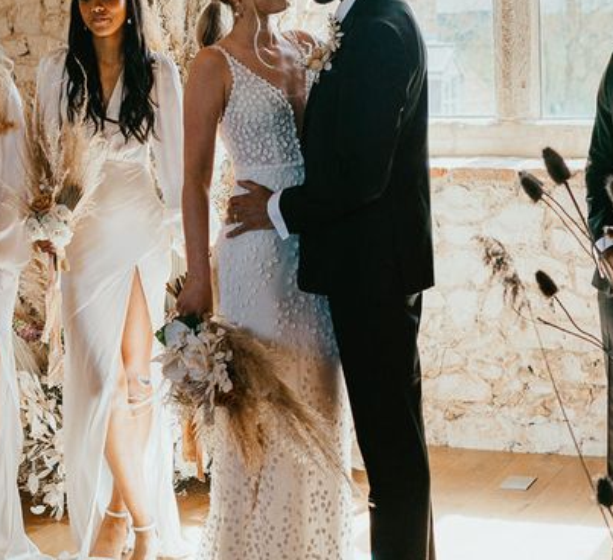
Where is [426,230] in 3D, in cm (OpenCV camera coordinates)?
(29, -12, 324)

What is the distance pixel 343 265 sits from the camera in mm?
3225

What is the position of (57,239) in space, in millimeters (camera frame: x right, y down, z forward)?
(-732, -118, 3994)

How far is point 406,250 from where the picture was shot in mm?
3217

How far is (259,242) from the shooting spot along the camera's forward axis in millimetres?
3426

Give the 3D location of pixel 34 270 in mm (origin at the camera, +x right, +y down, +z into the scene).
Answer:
(-987, -36, 4935)

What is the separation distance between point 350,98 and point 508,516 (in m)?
2.01

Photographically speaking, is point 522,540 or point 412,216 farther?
point 522,540

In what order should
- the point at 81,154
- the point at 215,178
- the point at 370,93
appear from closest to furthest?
1. the point at 370,93
2. the point at 81,154
3. the point at 215,178

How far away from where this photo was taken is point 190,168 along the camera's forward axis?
346 cm

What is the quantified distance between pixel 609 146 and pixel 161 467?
168cm

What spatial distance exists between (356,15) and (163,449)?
67.7 inches

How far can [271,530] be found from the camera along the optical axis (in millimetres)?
3411

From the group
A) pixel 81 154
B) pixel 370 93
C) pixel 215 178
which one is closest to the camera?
pixel 370 93

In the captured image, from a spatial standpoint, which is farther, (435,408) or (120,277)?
(435,408)

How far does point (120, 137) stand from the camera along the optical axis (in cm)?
408

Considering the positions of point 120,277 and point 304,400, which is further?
point 120,277

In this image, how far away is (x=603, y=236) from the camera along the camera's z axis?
3.59 meters

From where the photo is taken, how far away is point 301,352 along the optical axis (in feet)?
11.3

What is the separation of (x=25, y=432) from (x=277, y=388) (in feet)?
6.19

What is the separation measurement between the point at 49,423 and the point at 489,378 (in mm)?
1725

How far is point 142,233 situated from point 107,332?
0.32 metres

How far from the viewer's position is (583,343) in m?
5.27
